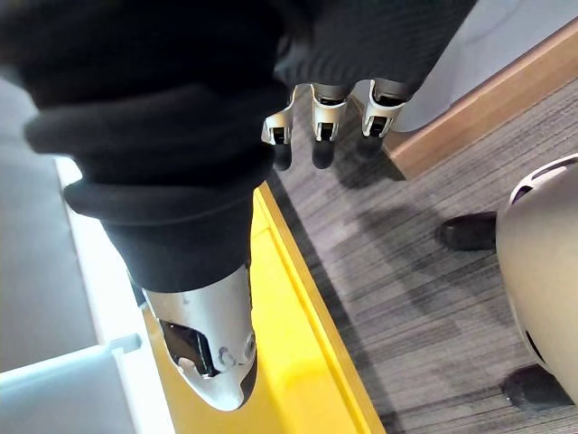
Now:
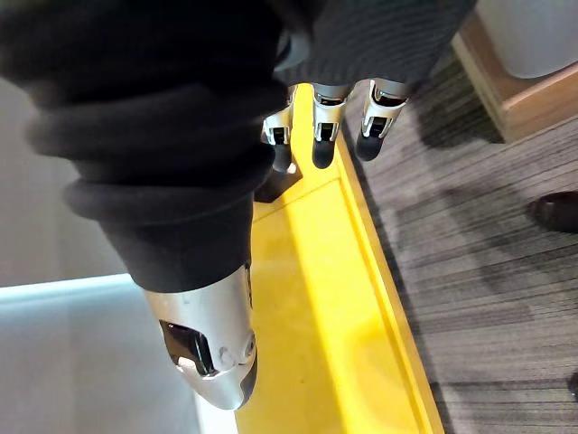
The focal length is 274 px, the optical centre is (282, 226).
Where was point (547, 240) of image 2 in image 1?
[456, 259]
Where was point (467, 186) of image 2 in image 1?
[384, 219]
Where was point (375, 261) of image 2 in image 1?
[312, 303]
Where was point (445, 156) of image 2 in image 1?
[362, 195]
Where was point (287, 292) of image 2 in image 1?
hidden
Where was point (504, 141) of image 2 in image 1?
[405, 178]
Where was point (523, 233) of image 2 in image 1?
[436, 256]
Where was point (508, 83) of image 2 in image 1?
[388, 138]
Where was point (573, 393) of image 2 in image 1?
[507, 398]
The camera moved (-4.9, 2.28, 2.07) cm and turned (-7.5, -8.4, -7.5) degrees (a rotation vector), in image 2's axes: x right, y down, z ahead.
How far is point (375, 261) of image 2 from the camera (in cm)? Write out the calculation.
In image 1: (312, 303)
Lens distortion: small
Corrected for the turn = (312, 303) rotated by (7.5, 8.4, 7.5) degrees = (344, 273)
Parallax in x = 344 - 375 = -31 px
Pixels from centre = 344 - 282 = 62 px
Depth = (focal length × move right - pixels from centre × move ahead) / parallax = (274 × (-4.9) - 62 × 2.07) / (-31) = (-1342.6 - 128.34) / (-31) = -1470.94 / (-31) = 47.4 cm
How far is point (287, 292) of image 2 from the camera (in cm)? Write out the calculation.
In image 1: hidden, so can't triangulate
Estimated depth ≈ 56.0 cm
